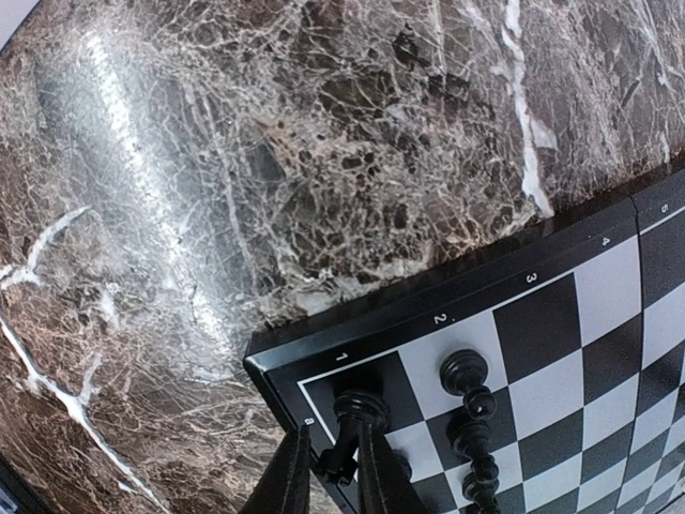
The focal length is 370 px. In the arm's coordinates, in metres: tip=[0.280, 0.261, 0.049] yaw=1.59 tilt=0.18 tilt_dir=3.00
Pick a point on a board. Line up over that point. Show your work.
Board: pixel (569, 307)
Where the gripper would land: (333, 444)
Gap right in the picture ≈ 0.080 m
Gap up in the picture ≈ 0.030 m
Picture right, in the arm's axes = (cos(yaw), sin(yaw)) = (cos(1.59), sin(1.59)) = (-0.019, 1.000)
Picture up, in the arm's axes = (-sin(yaw), cos(yaw)) = (-1.000, -0.019)
Move = gap right × picture right + gap up × picture up = 0.080 × (-0.019, 1.000) + 0.030 × (-1.000, -0.019) = (-0.032, 0.079) m
New position = tip + move = (0.280, 0.261) + (-0.032, 0.079) = (0.248, 0.340) m
Length of the move = √((-0.032)² + 0.079²) = 0.085 m
Lined up to begin with (within 0.02 m)? 0.085 ≥ 0.02, so no
